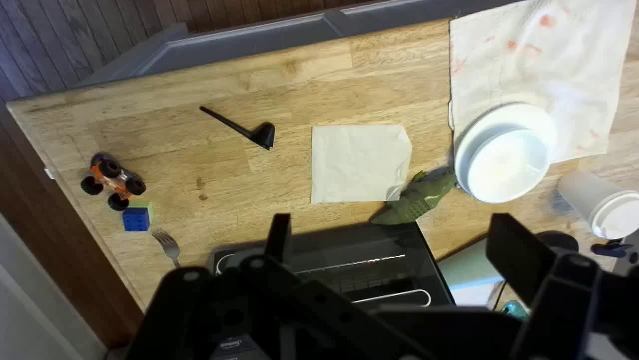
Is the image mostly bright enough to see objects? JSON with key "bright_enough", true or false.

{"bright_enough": true}

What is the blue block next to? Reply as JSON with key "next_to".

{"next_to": "toy vehicle with black wheels"}

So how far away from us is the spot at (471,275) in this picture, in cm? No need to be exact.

70 cm

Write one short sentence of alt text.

A robot gripper hovers over a wooden surface scattered with toys, dishes and utensils.

